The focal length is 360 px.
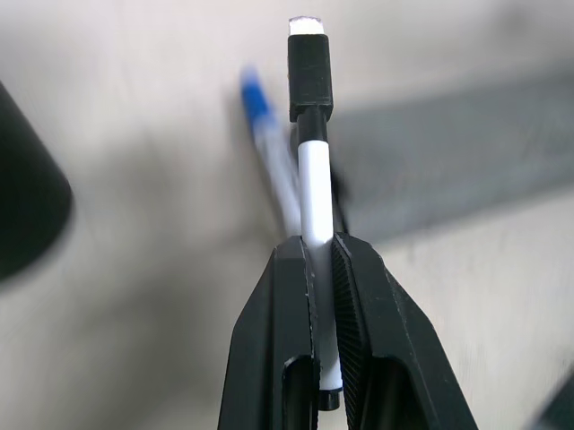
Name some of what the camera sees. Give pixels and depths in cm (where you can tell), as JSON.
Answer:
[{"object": "worktop", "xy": [161, 313]}, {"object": "cup", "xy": [28, 197]}, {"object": "black-capped marker", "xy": [312, 161], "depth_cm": 10.0}, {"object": "blue-capped marker", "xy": [268, 143], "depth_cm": 15.7}, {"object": "grey case", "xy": [465, 152], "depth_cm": 18.2}]

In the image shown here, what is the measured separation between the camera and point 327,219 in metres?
0.096

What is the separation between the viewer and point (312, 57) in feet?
0.363

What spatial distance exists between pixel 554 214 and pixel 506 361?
0.084 m

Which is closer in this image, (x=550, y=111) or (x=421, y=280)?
(x=421, y=280)

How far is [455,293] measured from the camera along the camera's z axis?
151 mm

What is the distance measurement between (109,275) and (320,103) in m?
0.098

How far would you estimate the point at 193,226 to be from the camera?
0.144 metres

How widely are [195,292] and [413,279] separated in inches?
3.55

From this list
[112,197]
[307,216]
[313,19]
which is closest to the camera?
[307,216]

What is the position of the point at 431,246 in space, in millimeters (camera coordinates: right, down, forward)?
(64, 15, 159)

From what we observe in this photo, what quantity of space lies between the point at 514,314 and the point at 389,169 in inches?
3.29

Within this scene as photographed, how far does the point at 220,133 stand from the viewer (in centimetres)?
16.6

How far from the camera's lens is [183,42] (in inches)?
7.50

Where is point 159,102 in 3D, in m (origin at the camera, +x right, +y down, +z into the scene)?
(-0.062, -0.054, 0.170)

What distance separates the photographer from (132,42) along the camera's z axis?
0.610 ft

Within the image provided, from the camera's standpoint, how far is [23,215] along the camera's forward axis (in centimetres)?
11.2

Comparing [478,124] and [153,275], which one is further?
[478,124]
